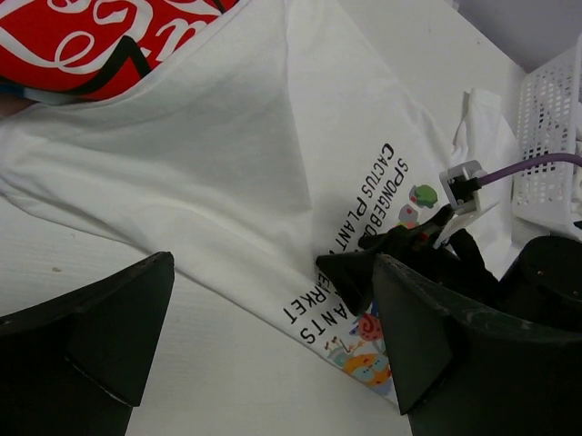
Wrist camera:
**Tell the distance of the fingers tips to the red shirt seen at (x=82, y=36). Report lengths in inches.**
roughly 7.0 inches

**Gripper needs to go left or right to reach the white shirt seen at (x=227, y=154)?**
left

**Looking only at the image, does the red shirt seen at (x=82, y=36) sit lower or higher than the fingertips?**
higher

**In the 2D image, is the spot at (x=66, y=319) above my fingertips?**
no

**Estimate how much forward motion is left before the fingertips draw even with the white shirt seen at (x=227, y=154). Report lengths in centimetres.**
roughly 16.3 centimetres

